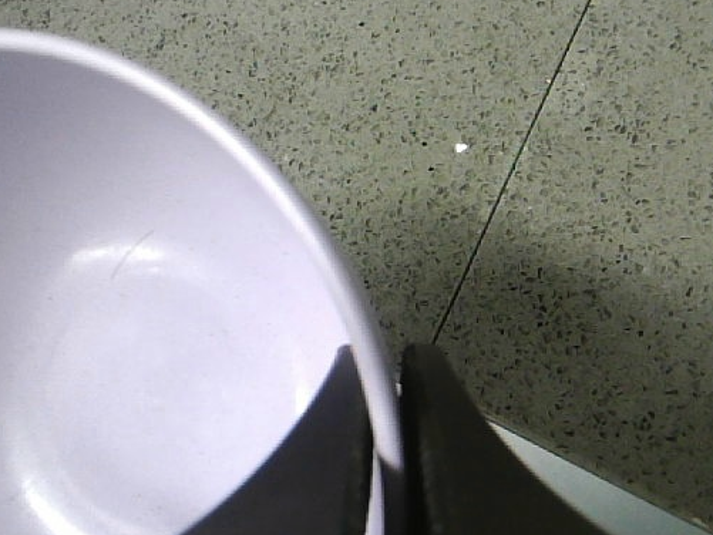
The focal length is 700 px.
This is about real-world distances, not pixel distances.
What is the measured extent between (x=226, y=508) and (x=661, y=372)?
0.191m

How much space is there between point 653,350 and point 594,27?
0.392 ft

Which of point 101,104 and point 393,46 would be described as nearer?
point 101,104

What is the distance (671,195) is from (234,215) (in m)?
0.164

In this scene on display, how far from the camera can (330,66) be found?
0.939 ft

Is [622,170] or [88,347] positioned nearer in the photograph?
[88,347]

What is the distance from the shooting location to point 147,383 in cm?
16.0

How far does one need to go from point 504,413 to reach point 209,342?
12.3 centimetres

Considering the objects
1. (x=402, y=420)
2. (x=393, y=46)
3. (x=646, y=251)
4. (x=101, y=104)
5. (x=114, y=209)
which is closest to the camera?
(x=402, y=420)

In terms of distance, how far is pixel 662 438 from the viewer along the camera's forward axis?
0.739ft

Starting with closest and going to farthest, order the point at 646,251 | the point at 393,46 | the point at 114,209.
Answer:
the point at 114,209 → the point at 646,251 → the point at 393,46

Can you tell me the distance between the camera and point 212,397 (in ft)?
0.510

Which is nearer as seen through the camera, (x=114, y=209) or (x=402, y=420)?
(x=402, y=420)

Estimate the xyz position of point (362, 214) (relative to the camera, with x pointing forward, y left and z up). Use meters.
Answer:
(0.270, -0.002, 0.020)

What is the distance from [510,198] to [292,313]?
0.134m

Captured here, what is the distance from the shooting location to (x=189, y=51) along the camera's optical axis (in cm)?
30.8

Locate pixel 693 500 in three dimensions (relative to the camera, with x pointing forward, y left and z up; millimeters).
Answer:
(220, -104, -72)

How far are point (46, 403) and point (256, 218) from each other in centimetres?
7.0

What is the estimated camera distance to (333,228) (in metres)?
0.273

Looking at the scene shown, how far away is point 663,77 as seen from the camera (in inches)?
9.55

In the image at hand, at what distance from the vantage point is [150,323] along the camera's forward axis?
0.159 m

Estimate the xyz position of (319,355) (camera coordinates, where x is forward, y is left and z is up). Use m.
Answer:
(0.141, 0.007, -0.017)

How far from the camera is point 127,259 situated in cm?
15.7
